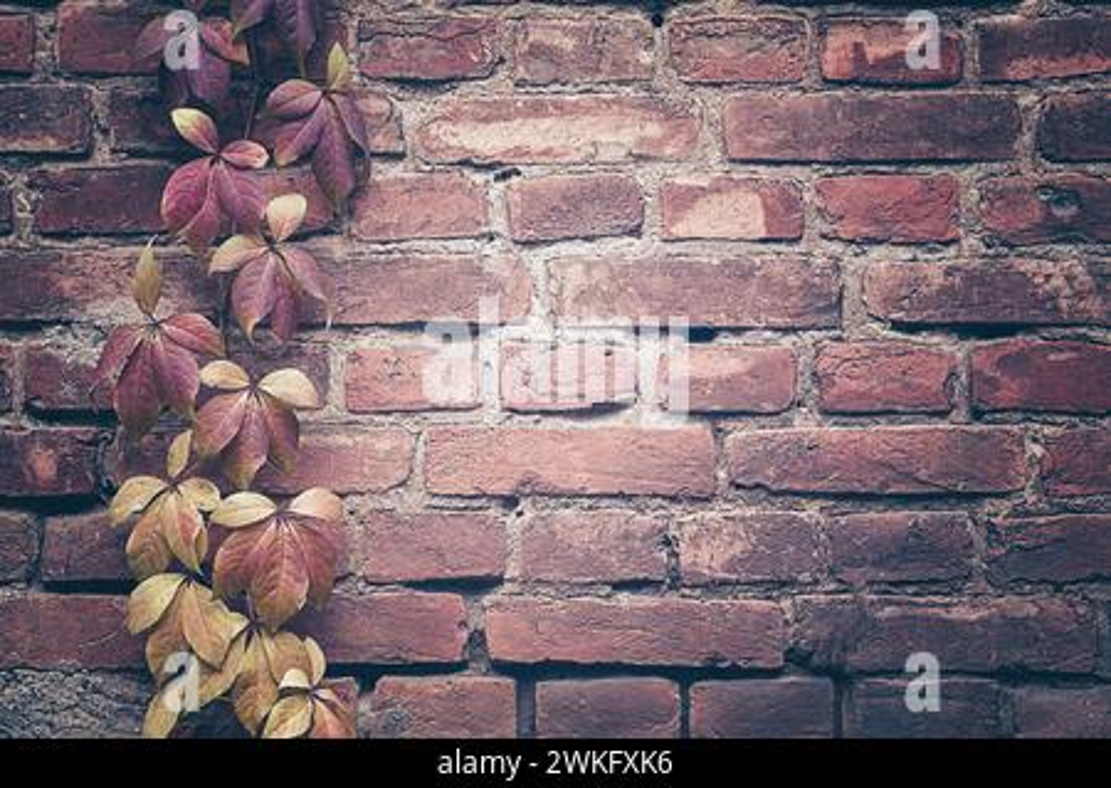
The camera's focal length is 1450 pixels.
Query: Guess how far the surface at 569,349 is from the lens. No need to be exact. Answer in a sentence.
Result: The distance from the camera to the surface at 569,349 comes out to 1199 millimeters.
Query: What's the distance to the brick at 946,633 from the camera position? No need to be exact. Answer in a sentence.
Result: Measured from the camera, the brick at 946,633 is 1189 millimeters away.
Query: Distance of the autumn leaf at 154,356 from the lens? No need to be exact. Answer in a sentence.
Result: Relative to the camera, the autumn leaf at 154,356 sits at a depth of 1130 millimeters.
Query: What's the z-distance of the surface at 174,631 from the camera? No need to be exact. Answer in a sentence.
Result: In this image, the depth of the surface at 174,631 is roughly 1153 millimeters.
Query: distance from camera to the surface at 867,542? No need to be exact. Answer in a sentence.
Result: The distance between the lens and the surface at 867,542 is 1196 millimeters.
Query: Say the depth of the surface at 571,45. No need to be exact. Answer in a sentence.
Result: From the viewpoint of this photo, the surface at 571,45 is 1206 millimeters away.
